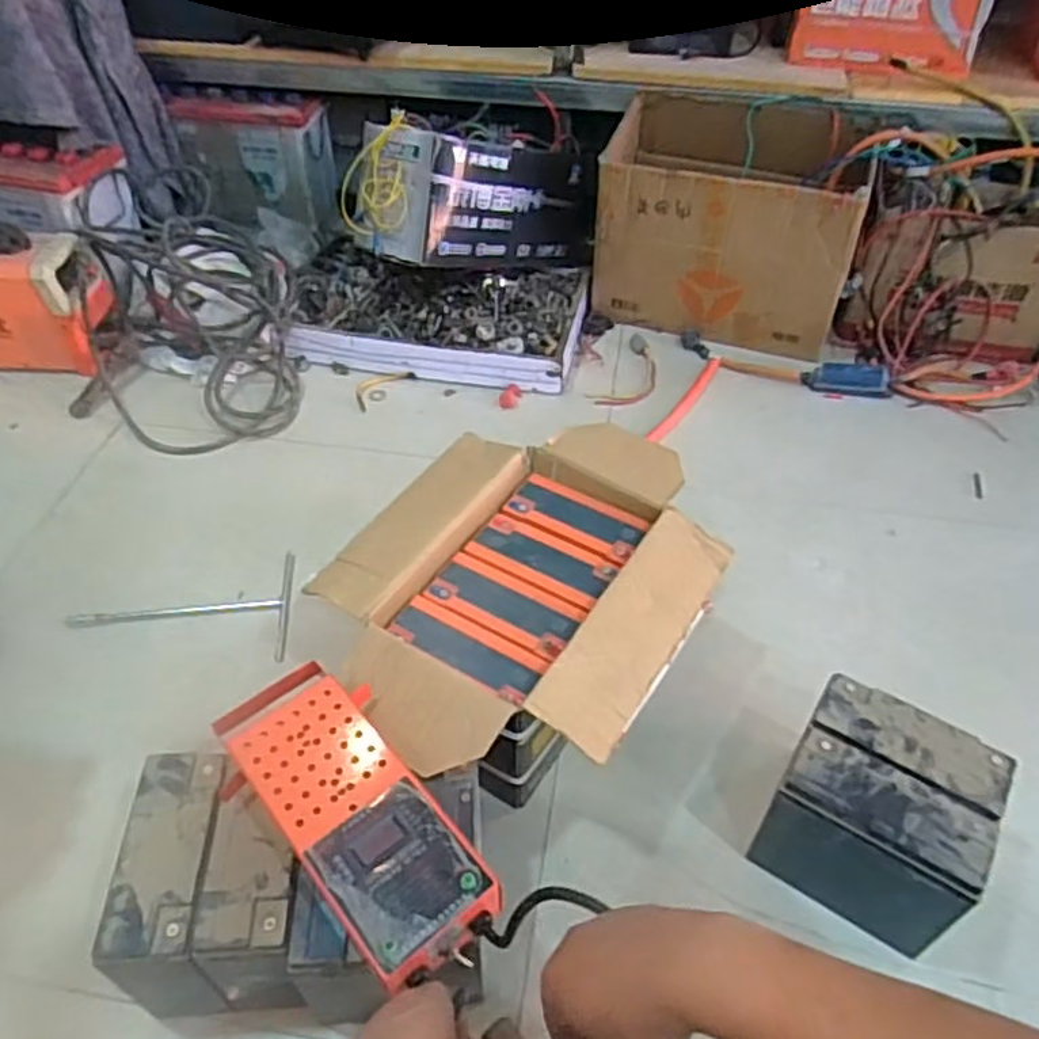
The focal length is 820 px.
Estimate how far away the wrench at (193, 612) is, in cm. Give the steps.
Opposite edges: (67, 617), (286, 654)
Actual size across the view: about 29.5 cm
Size in pixels = sqrt((286 - 67)^2 + (654 - 617)^2) = 222 px
Distance from the camera = focal length * actual size / size in pixels = 820 * 29.5 / 222 = 109.0 cm
